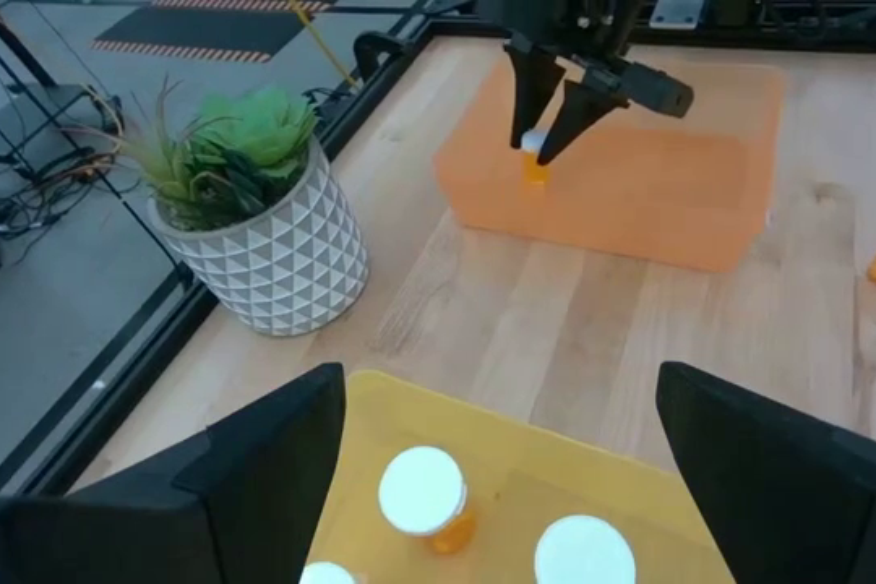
Is the bottle located at <422, 493> on the gripper's right or left side? Answer: left
Give the along-axis distance from the fingertip plane to the bottle located at <422, 493>. Report lengths in metres. Answer: 0.122
